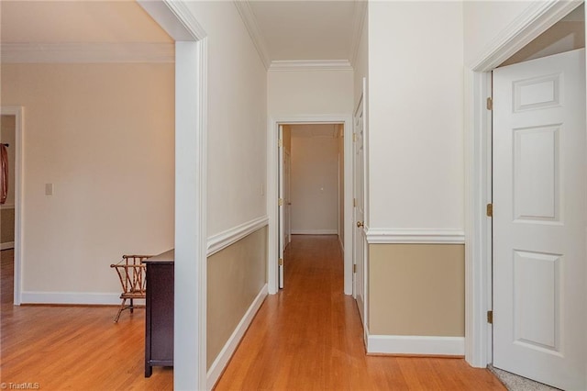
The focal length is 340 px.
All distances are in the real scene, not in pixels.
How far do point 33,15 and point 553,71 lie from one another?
375cm

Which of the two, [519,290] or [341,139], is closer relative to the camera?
[519,290]

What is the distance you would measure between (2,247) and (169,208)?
17.5ft

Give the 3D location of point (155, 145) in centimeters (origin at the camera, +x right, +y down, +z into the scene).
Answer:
(-138, -50, 342)

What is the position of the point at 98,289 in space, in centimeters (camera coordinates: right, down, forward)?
(-196, 95, 345)

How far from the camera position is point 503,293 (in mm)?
2162

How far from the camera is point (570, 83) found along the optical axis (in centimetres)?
188

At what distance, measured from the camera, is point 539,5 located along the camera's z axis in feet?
5.01

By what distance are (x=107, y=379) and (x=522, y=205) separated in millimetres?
2714

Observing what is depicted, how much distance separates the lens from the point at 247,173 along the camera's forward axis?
294cm

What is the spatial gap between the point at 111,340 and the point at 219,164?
1.68 metres

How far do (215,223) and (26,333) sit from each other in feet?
6.70

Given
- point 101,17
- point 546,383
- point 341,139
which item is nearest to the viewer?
point 546,383

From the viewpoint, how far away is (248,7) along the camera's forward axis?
2.74 meters

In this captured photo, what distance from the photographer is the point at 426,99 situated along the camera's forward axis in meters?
2.38

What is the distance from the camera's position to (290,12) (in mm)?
2854

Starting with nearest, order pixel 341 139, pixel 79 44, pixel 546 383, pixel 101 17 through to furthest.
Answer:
pixel 546 383, pixel 101 17, pixel 79 44, pixel 341 139

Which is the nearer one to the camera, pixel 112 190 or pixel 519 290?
pixel 519 290

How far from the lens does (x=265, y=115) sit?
3842 mm

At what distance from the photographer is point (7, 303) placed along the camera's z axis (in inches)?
137

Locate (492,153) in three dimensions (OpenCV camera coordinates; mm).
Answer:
(1288, -269, 2215)

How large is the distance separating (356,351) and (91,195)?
2.92m

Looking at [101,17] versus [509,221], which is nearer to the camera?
[509,221]
